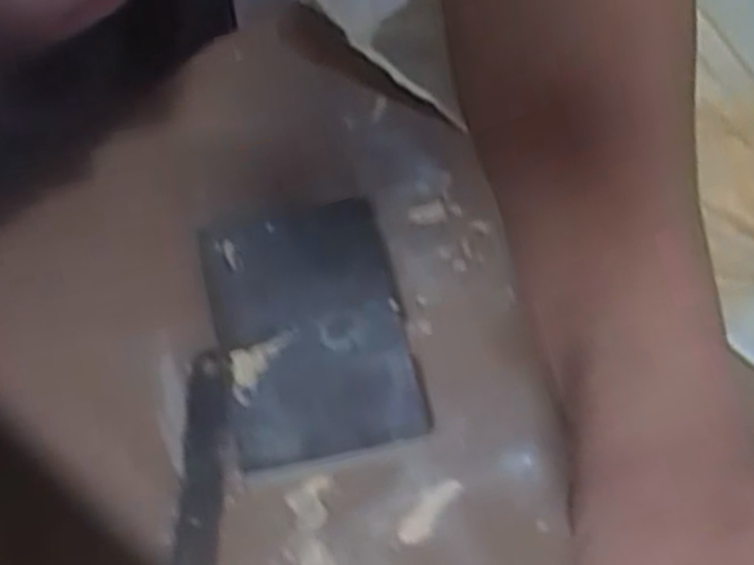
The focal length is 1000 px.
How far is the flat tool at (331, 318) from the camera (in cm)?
37.9
